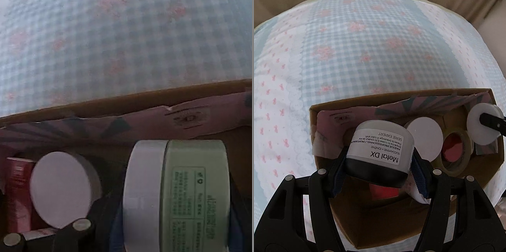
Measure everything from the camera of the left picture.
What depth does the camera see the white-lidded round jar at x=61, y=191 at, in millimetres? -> 190
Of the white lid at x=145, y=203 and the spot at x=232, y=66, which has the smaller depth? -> white lid at x=145, y=203
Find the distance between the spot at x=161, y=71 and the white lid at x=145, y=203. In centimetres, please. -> 16
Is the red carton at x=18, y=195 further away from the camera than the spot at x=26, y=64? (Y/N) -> N.
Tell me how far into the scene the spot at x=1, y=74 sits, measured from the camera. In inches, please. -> 13
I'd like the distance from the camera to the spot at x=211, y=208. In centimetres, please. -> 9
